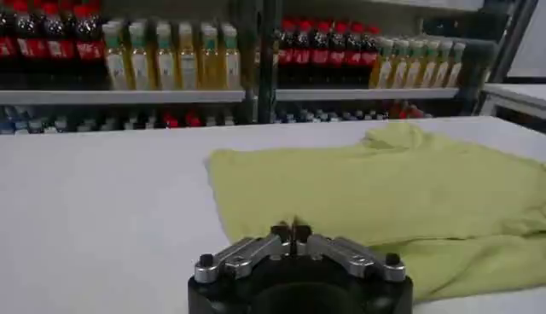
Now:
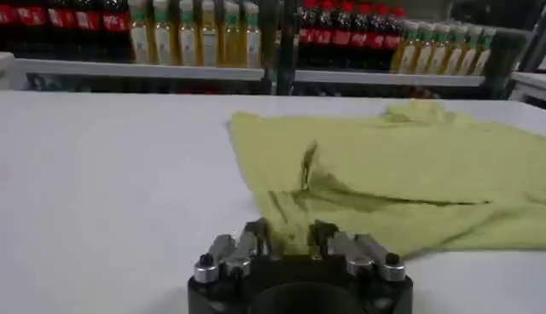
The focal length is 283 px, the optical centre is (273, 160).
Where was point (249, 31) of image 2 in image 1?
[228, 53]
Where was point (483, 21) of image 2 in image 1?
[453, 34]
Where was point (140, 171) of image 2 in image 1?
[115, 227]
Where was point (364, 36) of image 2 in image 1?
[342, 54]
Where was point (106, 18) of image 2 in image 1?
[80, 46]
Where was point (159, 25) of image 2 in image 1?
[135, 51]
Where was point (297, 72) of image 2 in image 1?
[278, 91]
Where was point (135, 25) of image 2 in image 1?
[110, 52]
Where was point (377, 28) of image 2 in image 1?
[354, 46]
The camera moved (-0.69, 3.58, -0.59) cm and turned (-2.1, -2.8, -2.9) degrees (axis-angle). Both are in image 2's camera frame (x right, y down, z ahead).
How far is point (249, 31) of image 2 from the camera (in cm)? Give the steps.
Same point in image 1: (228, 53)
Lens distortion: small
With the camera's turn undone = (228, 53) rotated by (2.1, 2.8, 2.9) degrees = (247, 40)
Shift in y = 40 − 31 = 9 px, too small to triangulate
Depth ≈ 95.9 cm
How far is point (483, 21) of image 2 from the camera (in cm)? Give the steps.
Same point in image 1: (453, 34)
Lens distortion: small
With the camera's turn undone = (453, 34) rotated by (2.1, 2.8, 2.9) degrees = (483, 27)
Shift in y = 27 − 21 = 6 px, too small to triangulate
Depth ≈ 125.9 cm
